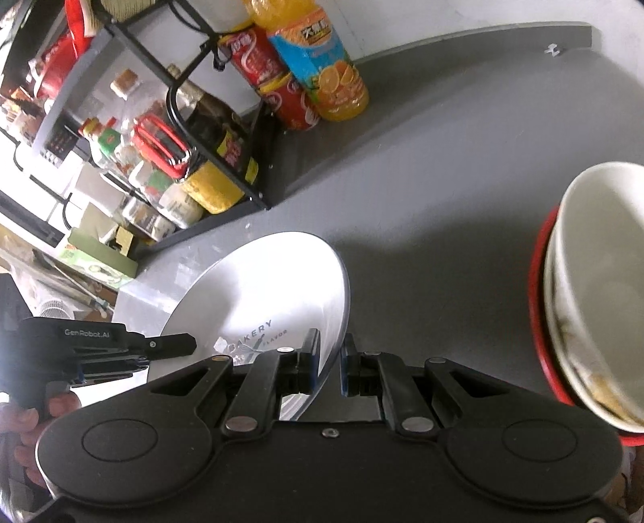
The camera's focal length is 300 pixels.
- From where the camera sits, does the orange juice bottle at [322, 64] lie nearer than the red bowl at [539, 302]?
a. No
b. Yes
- a
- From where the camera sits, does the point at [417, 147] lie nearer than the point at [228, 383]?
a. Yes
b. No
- b
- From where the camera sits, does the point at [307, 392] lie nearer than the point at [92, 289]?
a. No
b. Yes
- b
